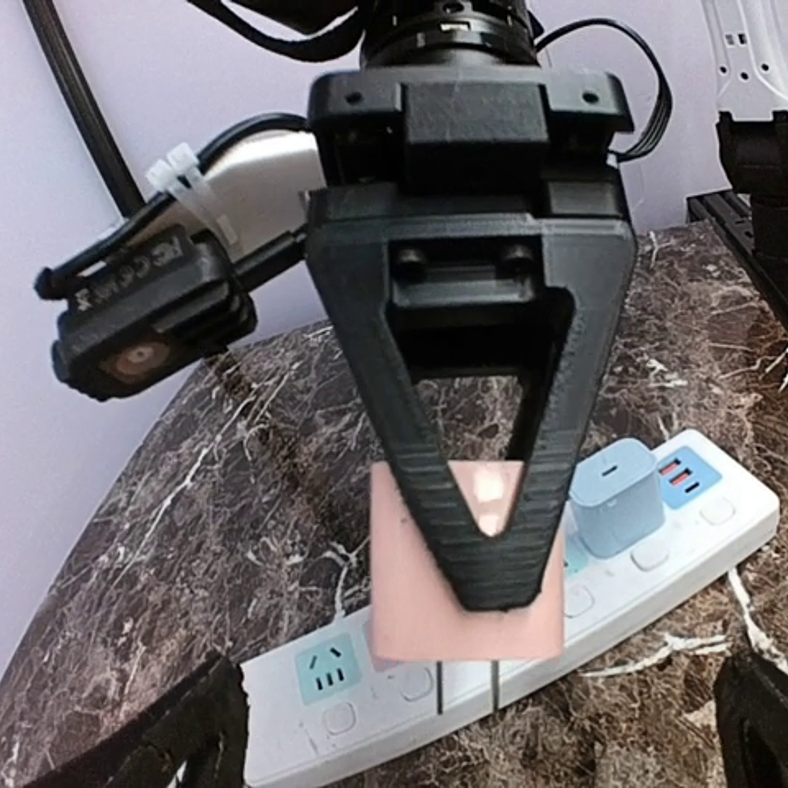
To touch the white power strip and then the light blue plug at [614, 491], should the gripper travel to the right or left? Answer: right
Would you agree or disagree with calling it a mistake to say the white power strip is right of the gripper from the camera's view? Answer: agree
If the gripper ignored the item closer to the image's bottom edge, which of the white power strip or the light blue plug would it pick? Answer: the light blue plug
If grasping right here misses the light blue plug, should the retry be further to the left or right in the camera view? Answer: right
